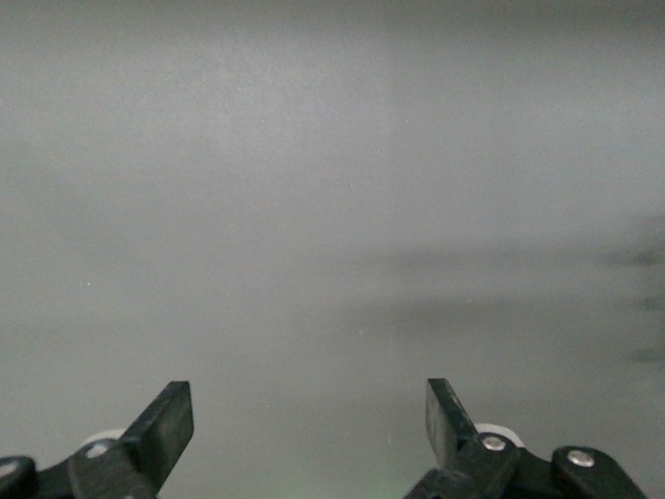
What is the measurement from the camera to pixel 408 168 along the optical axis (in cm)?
52.1

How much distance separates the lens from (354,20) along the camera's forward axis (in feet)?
1.585

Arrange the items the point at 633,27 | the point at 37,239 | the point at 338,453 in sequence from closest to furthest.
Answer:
the point at 633,27 → the point at 37,239 → the point at 338,453

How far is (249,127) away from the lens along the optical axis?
51.3 centimetres

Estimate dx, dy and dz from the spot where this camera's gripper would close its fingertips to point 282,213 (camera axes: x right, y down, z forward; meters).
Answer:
(-0.061, -0.116, 0.372)

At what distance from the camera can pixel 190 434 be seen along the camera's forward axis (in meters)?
0.151

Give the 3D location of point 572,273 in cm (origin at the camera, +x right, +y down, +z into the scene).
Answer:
(32.4, 2.7, 54.8)

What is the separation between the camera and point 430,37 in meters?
0.486

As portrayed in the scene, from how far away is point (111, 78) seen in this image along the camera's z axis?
503 millimetres

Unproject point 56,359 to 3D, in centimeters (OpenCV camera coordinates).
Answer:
(-41.3, 15.6, 59.0)

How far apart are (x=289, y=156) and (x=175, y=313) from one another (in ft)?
0.901

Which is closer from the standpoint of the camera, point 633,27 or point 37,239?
point 633,27

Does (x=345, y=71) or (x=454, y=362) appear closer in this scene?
(x=345, y=71)

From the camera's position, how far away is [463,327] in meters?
0.568

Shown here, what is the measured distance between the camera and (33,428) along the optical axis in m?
0.617

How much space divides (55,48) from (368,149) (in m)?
0.409

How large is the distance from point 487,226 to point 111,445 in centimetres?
51.0

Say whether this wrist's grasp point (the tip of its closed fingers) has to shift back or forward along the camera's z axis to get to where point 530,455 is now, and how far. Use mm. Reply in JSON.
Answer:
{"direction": "back", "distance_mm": 56}

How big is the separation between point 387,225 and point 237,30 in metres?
0.304

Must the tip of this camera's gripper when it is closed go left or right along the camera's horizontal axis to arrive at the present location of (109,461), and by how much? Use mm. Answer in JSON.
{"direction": "left", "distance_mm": 46}

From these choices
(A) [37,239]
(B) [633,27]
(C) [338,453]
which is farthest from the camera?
(C) [338,453]

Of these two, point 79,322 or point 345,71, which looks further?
point 79,322

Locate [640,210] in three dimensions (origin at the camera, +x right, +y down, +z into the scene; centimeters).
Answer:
(40.3, -5.8, 52.8)

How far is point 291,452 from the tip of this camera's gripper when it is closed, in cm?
52.0

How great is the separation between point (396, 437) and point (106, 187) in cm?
54.6

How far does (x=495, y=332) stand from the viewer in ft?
1.865

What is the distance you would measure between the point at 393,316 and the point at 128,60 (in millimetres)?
477
